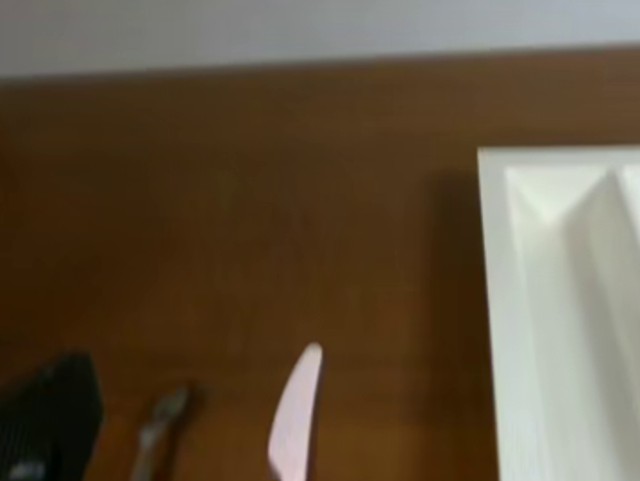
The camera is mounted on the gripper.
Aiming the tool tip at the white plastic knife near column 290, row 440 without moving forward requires 47 mm left and 197 mm down.
